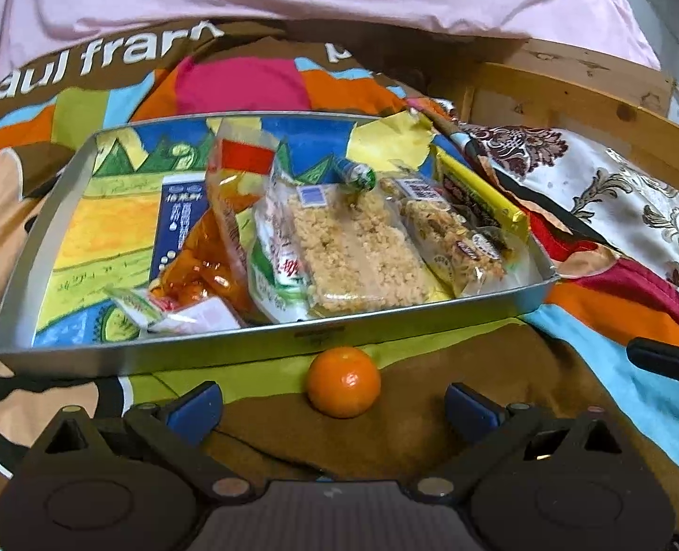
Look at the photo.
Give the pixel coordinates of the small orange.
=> (344, 381)
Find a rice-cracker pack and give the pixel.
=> (355, 247)
